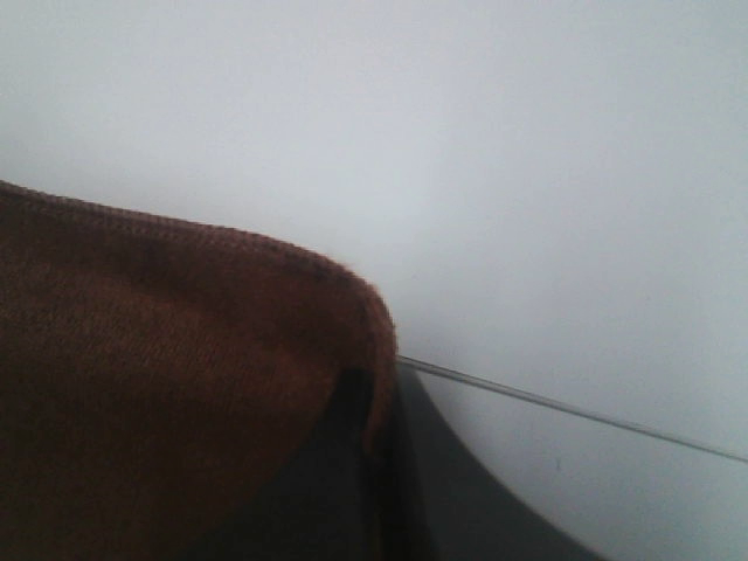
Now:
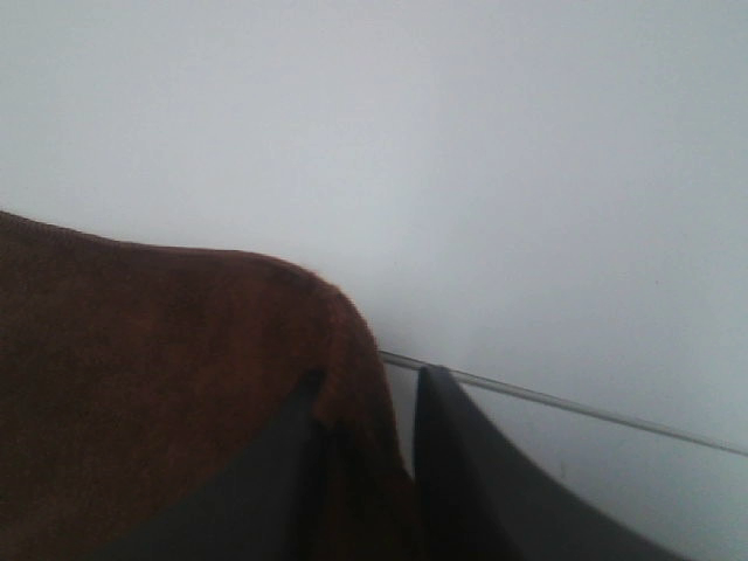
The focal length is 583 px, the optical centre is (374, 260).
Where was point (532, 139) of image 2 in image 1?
[543, 161]
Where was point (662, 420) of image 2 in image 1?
[648, 422]
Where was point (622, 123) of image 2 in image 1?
[627, 146]
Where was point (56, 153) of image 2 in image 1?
[115, 169]
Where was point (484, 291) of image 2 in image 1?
[495, 303]
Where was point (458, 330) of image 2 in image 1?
[471, 338]
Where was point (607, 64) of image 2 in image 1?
[616, 89]
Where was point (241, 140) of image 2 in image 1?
[278, 159]
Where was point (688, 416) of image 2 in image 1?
[672, 420]
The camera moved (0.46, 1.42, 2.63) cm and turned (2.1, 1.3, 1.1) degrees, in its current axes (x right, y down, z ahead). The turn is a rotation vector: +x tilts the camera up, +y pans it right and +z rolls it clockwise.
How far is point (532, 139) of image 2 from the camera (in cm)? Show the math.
Same point in image 1: (543, 161)
Lens distortion: small
With the camera's turn undone = (543, 161) rotated by (-2.1, -1.3, -1.1) degrees = (526, 180)
Shift in y = 180 - 139 = 41 px
Pixels from centre = 180 - 260 = -80 px
Depth = (focal length × move down - pixels from centre × move ahead) / shift = (583 × 1.42 - (-80) × 2.63) / 41 = (827.86 - (-210.4)) / 41 = 1038.26 / 41 = 25.3 cm
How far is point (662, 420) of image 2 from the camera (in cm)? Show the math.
Same point in image 1: (648, 422)
Lens distortion: small
With the camera's turn undone = (648, 422) rotated by (-2.1, -1.3, -1.1) degrees = (638, 438)
Shift in x = 638 - 662 = -24 px
Pixels from centre = 638 - 374 = 264 px
Depth = (focal length × move right - pixels from centre × move ahead) / shift = (583 × 0.46 - 264 × 2.63) / (-24) = (268.18 - 694.32) / (-24) = -426.14 / (-24) = 17.8 cm
